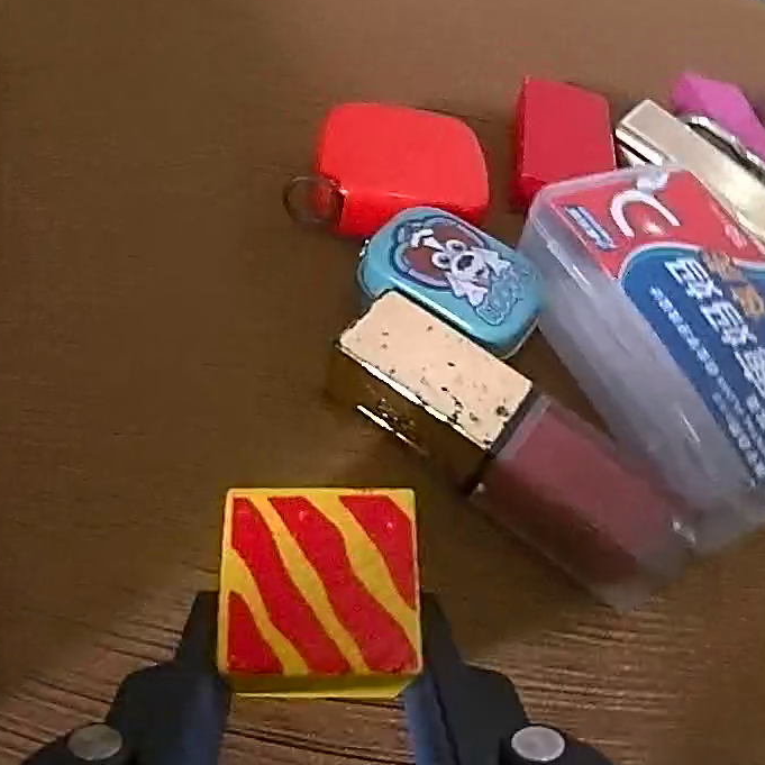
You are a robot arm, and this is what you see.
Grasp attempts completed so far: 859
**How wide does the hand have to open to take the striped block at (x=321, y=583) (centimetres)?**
2.9 centimeters wide.

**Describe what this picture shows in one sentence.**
A gripper holds a red and yellow patterned block near a group of small items, including a blue tin with a cartoon dog, red objects and a clear plastic box, on a brown surface.

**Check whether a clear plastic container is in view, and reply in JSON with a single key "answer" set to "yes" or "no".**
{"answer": "yes"}

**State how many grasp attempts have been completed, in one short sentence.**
859 grasp attempts have been completed.

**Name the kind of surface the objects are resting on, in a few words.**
A brown wood-grain surface

